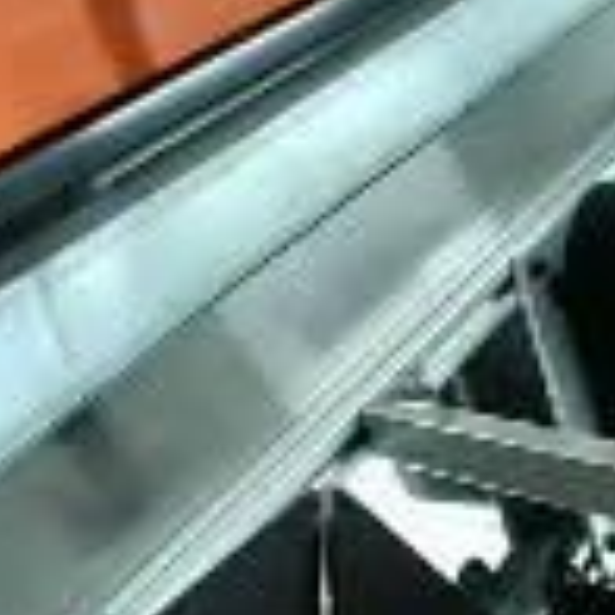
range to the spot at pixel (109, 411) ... 42.7 cm
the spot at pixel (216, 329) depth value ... 46.8 cm
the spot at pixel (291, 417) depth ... 49.3 cm
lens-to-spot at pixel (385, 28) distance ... 57.3 cm
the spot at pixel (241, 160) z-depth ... 48.5 cm
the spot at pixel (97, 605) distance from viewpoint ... 41.5 cm
